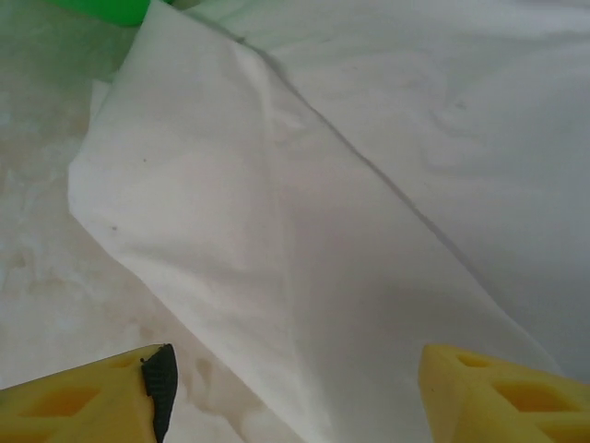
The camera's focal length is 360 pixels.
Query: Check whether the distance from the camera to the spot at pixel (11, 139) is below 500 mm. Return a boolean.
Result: true
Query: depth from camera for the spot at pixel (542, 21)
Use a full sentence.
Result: The camera sees the spot at pixel (542, 21) at a depth of 225 mm.
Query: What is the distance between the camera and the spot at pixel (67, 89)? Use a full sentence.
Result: The distance between the lens and the spot at pixel (67, 89) is 256 mm.
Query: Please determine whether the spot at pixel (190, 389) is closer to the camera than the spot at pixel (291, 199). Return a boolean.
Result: true
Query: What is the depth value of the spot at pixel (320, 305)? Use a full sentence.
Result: The spot at pixel (320, 305) lies at roughly 181 mm from the camera.
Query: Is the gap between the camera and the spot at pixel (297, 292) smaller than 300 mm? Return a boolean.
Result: true
